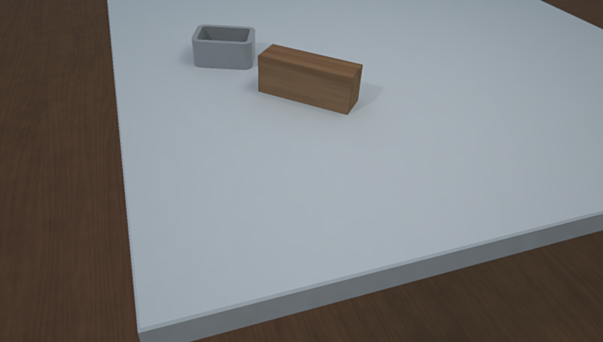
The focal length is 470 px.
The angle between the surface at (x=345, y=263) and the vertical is 90°.
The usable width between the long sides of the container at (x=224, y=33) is 47 mm.
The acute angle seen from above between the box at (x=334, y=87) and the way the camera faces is 68°.
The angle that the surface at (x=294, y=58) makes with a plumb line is 90°.
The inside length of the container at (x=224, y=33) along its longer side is 66 mm.
